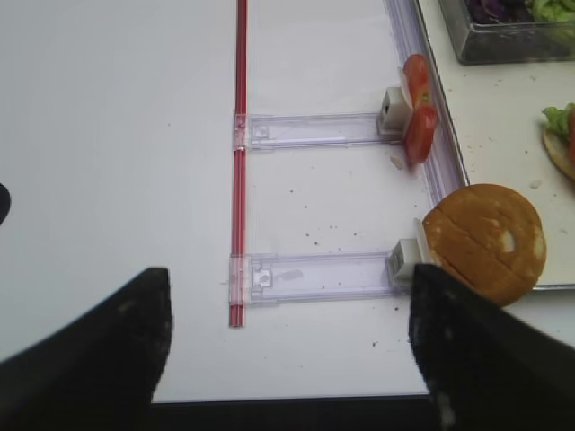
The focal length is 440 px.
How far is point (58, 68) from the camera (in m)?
0.448
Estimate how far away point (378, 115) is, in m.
0.408
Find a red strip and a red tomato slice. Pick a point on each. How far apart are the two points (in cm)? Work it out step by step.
Red strip: pixel (238, 215), depth ≈ 36.4 cm
Red tomato slice: pixel (418, 141), depth ≈ 34.7 cm
Difference across the image ≈ 15.5 cm
Depth difference = 36.4 − 34.7 = 1.7 cm
Total distance = √(difference across the image² + depth difference²) = √(15.5² + 1.7²) = 15.6 cm
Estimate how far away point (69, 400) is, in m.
0.068
